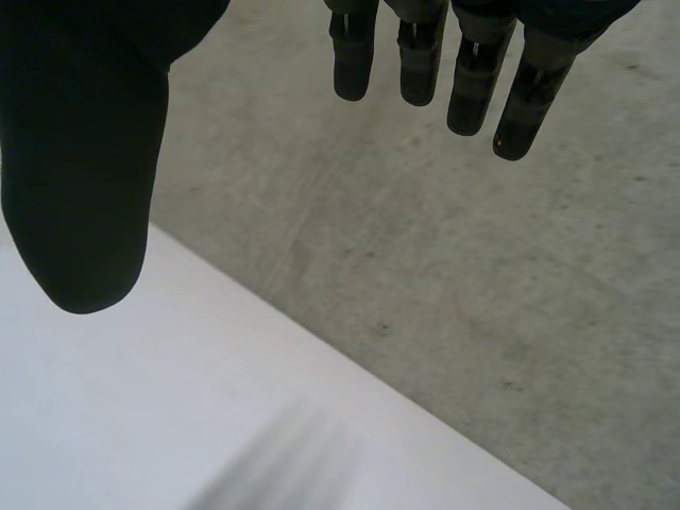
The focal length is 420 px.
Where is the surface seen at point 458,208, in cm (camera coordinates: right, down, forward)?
(18.2, -6.4, 62.4)

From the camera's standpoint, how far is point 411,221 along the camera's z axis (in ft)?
2.122

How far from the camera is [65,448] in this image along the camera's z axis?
39.6cm

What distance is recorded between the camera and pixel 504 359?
61.9 centimetres

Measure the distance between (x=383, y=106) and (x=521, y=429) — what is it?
0.531 meters

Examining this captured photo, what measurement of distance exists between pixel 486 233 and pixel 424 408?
291mm

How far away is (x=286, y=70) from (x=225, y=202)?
247 mm

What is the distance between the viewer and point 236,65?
720mm

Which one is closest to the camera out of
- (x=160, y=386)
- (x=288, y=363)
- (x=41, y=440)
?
(x=41, y=440)

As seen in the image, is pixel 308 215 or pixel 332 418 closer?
pixel 332 418

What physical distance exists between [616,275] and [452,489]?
35.9 centimetres

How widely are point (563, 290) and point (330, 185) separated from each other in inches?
14.95

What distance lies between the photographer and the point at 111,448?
0.411 metres

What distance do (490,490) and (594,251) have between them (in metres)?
0.352

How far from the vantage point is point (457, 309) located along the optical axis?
635 mm

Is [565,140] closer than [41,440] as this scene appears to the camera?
No

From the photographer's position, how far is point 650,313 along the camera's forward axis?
1.826ft

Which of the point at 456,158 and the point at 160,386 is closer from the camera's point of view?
the point at 160,386

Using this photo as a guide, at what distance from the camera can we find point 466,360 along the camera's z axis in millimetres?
636

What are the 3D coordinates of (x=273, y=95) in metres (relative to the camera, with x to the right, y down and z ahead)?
(-0.105, -0.263, 0.703)

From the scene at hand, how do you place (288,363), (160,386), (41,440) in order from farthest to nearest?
1. (288,363)
2. (160,386)
3. (41,440)

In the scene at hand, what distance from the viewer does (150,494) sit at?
1.287 ft

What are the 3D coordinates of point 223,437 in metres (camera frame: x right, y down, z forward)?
(-0.126, 0.208, 0.465)
